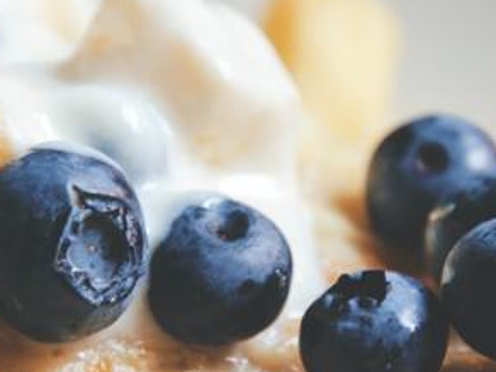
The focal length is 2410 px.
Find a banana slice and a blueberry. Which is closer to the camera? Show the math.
Banana slice: at (337, 45), depth ≈ 24.9 cm
Blueberry: at (60, 243), depth ≈ 18.0 cm
Compare the depths: 18.0 < 24.9
Closer: blueberry
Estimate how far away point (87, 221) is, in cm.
18.2
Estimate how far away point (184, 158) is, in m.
0.20
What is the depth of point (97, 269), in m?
0.18
